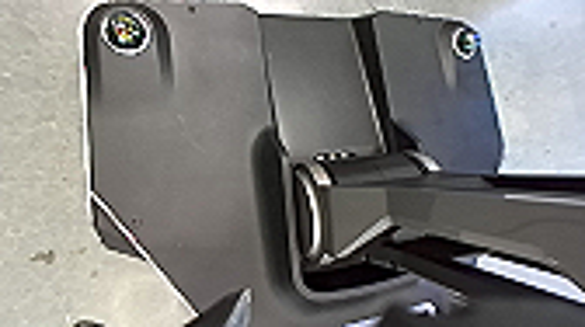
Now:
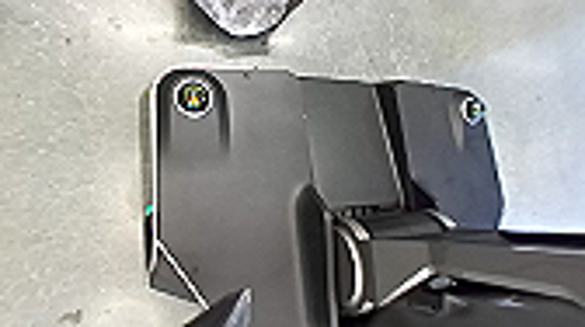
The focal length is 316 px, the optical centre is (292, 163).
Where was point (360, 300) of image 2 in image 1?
[318, 252]
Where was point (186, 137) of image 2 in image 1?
[119, 77]
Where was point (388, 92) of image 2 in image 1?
[366, 26]
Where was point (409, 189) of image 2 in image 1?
[389, 131]
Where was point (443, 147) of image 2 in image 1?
[431, 86]
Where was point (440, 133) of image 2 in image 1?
[427, 70]
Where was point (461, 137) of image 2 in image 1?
[452, 73]
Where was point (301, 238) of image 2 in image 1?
[259, 186]
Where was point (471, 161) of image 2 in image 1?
[465, 101]
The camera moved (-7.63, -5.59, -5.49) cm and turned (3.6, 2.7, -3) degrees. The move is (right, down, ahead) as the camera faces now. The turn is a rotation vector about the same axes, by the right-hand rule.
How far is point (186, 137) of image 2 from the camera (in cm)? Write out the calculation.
Same point in image 1: (119, 77)
Lens distortion: small
Corrected for the turn = (119, 77) rotated by (-3.6, -2.7, 3) degrees = (106, 87)
Shift in x = 106 - 186 = -80 px
Pixels from centre = 106 - 292 = -186 px
Depth = (focal length * move right - pixels from centre * move ahead) / shift = (316 * (-7.63) - (-186) * (-5.49)) / (-80) = (-2411.08 - 1021.14) / (-80) = -3432.22 / (-80) = 42.9 cm
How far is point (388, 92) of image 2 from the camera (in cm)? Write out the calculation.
Same point in image 1: (366, 26)
Lens distortion: small
Corrected for the turn = (366, 26) rotated by (-3.6, -2.7, 3) degrees = (355, 54)
Shift in y = 54 - 92 = -38 px
Pixels from centre = 54 - 163 = -109 px
Depth = (focal length * move down - pixels from centre * move ahead) / shift = (316 * (-5.59) - (-109) * (-5.49)) / (-38) = (-1766.44 - 598.41) / (-38) = -2364.85 / (-38) = 62.2 cm
